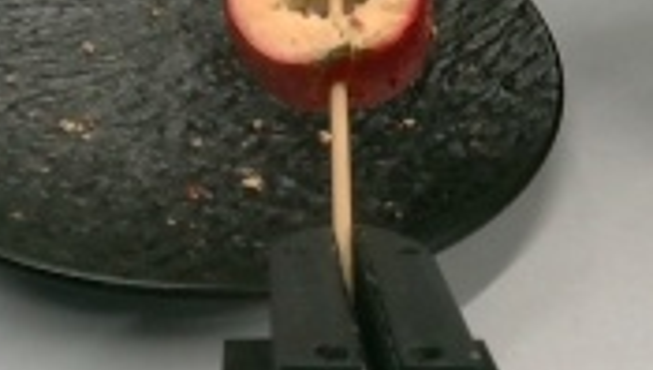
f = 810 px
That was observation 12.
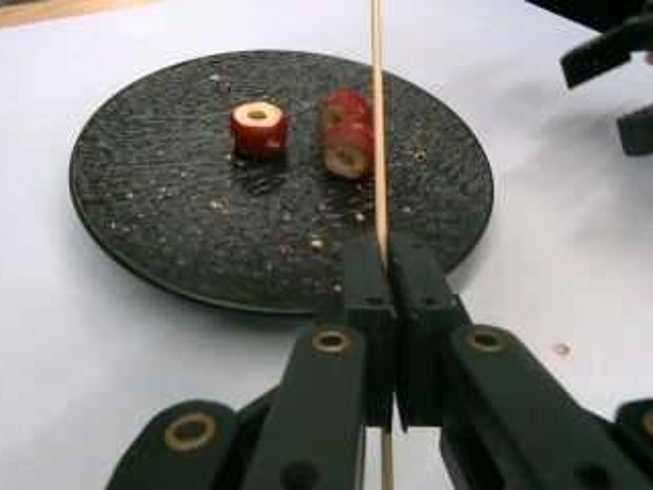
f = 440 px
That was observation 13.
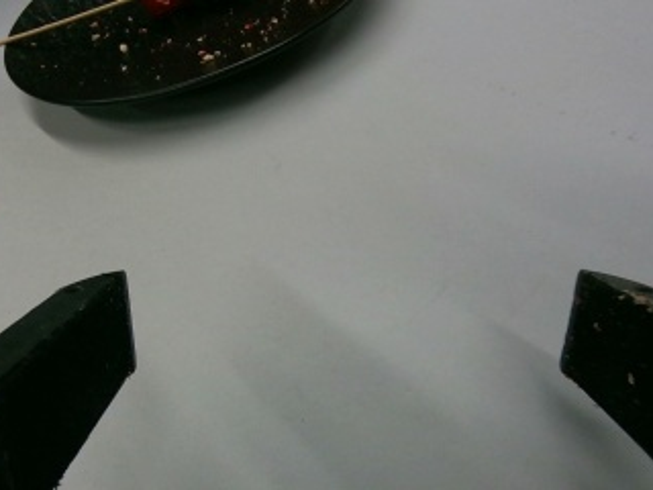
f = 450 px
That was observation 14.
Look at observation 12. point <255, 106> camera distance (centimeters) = 23.3
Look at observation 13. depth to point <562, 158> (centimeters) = 28.6
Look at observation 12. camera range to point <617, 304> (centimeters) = 20.8
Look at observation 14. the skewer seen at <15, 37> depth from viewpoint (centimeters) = 22.7
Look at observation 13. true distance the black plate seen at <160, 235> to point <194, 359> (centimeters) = 5.5
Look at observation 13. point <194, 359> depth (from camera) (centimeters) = 17.0
